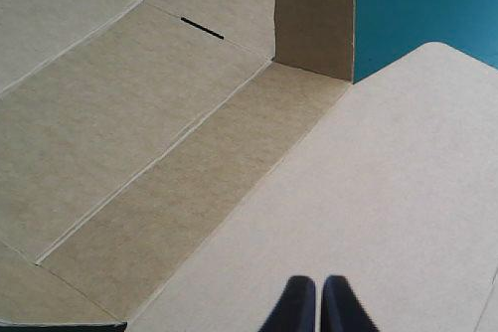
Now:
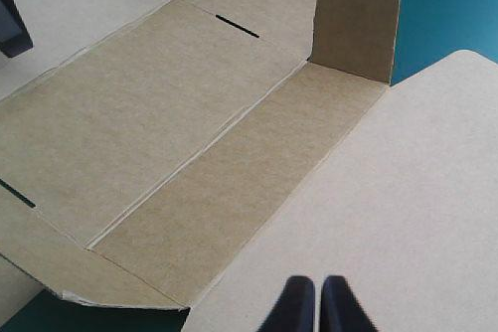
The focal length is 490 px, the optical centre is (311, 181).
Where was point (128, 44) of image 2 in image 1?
[90, 53]
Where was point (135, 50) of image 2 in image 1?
[97, 59]
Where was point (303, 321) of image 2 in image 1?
on the gripper
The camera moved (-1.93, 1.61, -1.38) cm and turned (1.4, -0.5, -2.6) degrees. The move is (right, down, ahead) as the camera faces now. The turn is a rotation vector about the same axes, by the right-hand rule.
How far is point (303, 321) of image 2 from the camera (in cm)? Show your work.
Same point in image 1: it moves with the camera, so can't triangulate
Estimated depth: about 9.5 cm
